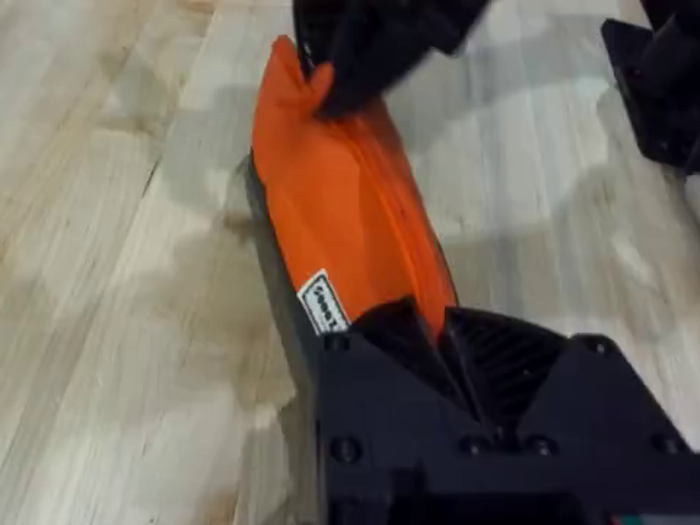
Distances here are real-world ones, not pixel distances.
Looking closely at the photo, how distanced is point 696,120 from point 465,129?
8.48 inches

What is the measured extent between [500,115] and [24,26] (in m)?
0.37

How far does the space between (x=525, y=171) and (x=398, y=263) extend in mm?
254

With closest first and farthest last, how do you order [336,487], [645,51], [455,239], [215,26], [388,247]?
1. [336,487]
2. [388,247]
3. [455,239]
4. [215,26]
5. [645,51]

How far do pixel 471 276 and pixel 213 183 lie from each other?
0.18 meters

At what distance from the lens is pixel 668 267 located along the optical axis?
397 mm

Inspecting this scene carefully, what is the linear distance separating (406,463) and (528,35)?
20.35 inches

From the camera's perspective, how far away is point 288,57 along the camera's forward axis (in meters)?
0.24

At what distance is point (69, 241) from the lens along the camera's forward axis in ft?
0.96

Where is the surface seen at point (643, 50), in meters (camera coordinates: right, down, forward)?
(0.285, -0.207, 0.542)

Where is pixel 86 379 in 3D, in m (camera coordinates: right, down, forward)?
(-0.130, 0.058, 0.254)

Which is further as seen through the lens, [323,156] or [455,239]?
[455,239]

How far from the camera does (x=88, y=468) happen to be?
0.23m

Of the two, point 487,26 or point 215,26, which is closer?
point 215,26

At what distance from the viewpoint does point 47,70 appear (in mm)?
357

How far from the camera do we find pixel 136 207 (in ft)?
1.03

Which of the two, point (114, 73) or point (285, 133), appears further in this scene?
point (114, 73)

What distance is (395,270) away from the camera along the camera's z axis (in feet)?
0.67

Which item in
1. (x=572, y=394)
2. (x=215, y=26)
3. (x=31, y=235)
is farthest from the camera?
(x=215, y=26)

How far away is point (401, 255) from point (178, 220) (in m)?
0.17

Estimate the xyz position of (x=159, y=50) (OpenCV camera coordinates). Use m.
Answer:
(-0.144, -0.161, 0.395)

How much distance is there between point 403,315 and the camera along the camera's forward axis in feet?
0.60

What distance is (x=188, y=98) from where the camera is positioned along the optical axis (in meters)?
0.38
